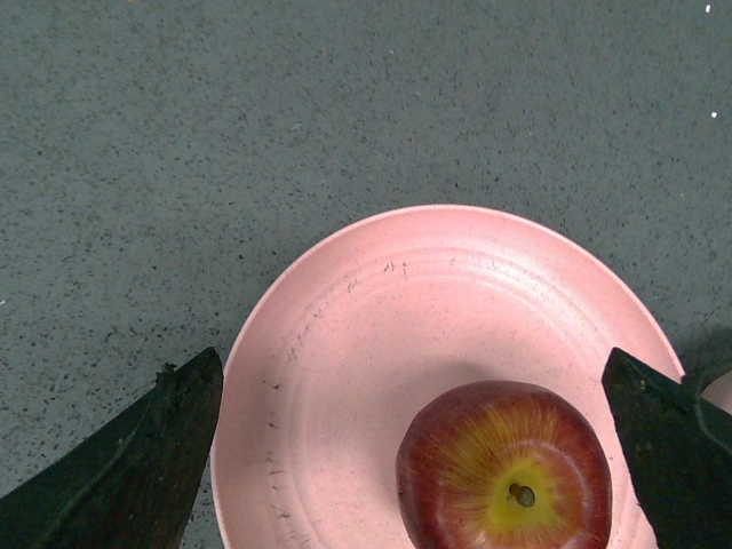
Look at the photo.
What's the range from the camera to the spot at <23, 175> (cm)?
26.2 centimeters
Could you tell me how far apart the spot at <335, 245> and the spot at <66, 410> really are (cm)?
15.2 centimeters
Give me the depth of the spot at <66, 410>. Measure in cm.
21.8 centimeters
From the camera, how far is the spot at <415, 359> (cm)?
23.6 centimeters
